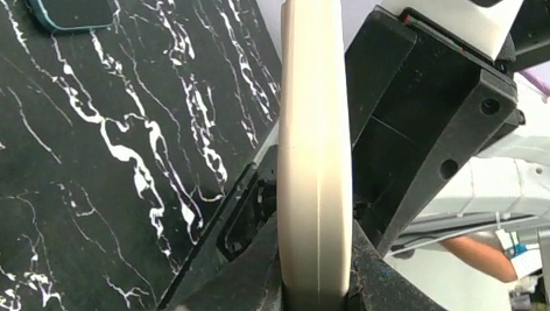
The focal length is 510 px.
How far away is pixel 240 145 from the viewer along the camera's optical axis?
56.5 cm

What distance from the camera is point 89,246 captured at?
0.34 meters

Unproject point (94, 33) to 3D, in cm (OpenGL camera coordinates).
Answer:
(-13.3, 9.1, -39.1)

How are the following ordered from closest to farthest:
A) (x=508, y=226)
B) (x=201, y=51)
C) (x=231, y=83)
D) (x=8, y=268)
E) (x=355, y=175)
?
(x=355, y=175) → (x=8, y=268) → (x=201, y=51) → (x=231, y=83) → (x=508, y=226)

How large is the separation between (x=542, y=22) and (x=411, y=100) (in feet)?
0.33

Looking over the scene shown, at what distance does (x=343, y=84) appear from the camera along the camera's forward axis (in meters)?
0.09

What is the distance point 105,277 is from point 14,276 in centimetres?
6.8

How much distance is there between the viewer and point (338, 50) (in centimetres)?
9.6

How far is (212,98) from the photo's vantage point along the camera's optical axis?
0.53 metres

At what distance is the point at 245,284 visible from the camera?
0.293ft

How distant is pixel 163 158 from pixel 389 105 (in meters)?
0.24

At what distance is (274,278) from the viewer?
92 mm

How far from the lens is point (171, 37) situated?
19.12 inches

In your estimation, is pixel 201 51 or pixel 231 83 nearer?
pixel 201 51

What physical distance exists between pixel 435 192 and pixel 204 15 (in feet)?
1.31

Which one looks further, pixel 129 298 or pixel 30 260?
pixel 129 298

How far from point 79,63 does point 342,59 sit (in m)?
0.31

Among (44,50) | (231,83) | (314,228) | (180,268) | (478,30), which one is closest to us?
(314,228)

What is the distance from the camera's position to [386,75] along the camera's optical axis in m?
0.21

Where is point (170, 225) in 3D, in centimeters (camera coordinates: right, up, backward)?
(-8.4, -5.7, -42.1)

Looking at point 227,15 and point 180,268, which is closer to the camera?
point 180,268

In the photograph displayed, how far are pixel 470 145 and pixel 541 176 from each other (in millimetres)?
319

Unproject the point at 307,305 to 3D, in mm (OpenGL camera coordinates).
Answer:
(6, -26, -88)
